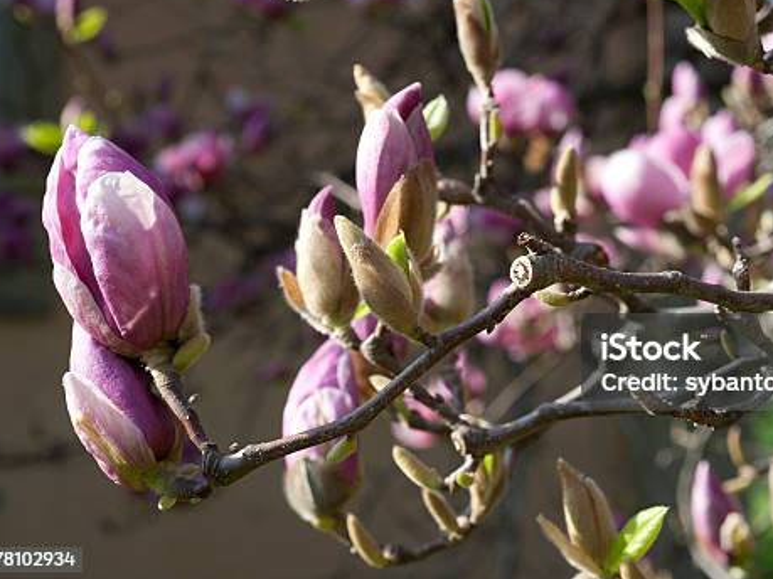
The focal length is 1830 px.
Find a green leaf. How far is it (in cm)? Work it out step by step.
Pixel: (635, 537)
Edges: (607, 571), (662, 507)
Size in pixels = √((662 - 607)² + (571 - 507)²) = 84 px
Actual size ≈ 2.1 cm
Depth = focal length × actual size / size in pixels = 1830 × 2.1 / 84 = 45.8 cm
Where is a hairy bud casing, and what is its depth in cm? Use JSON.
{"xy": [475, 31], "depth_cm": 49.2}
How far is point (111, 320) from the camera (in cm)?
40.7
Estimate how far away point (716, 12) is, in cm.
42.6
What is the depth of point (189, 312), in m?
0.421
